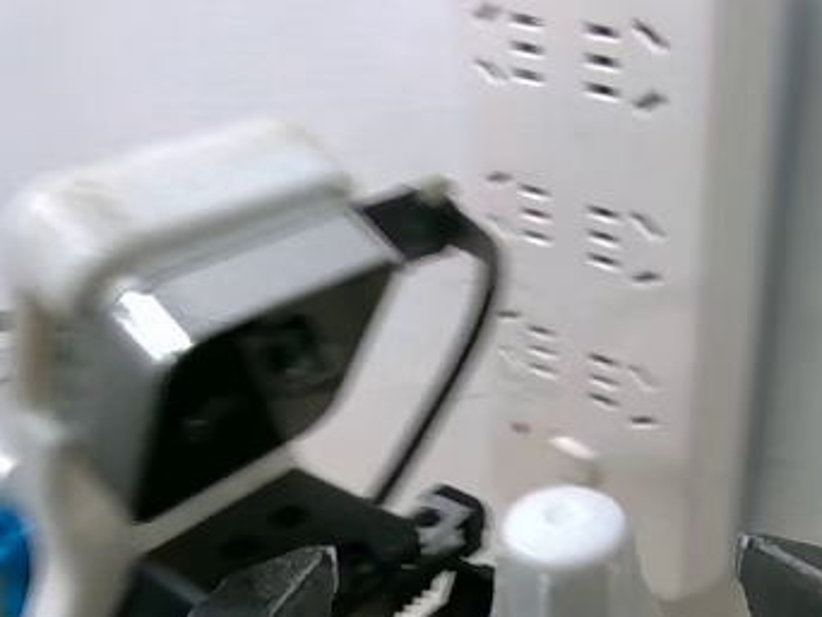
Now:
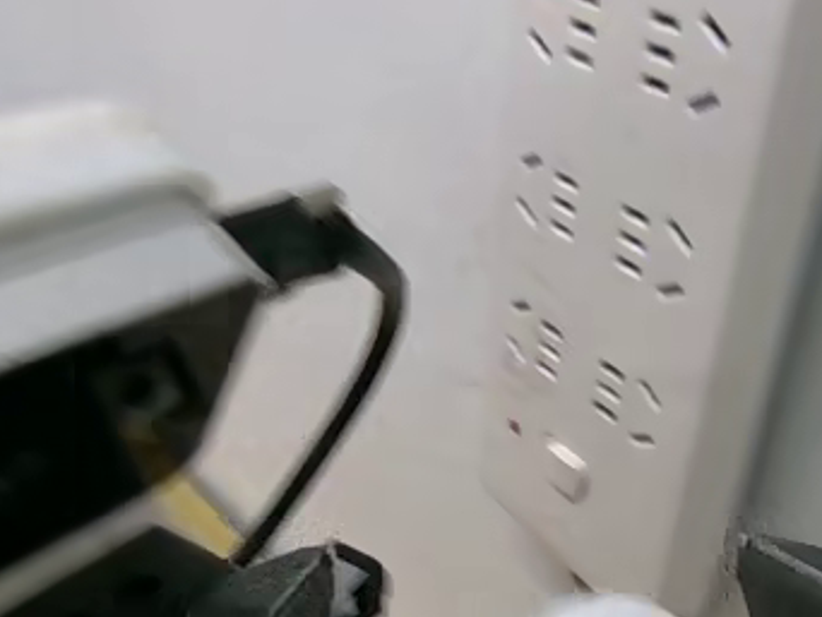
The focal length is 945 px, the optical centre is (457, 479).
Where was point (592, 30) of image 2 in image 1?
[534, 49]
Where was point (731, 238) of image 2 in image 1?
[695, 221]
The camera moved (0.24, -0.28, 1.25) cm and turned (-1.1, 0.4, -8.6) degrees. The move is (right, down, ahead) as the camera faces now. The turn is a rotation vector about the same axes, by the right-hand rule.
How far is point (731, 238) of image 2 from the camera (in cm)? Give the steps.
Same point in image 1: (695, 221)
Lens distortion: small
Without the rotation = (695, 221) rotated by (1.1, -0.4, 8.6) degrees = (727, 240)
Parallax in x = 727 − 731 = -4 px, too small to triangulate
Depth ≈ 18.4 cm
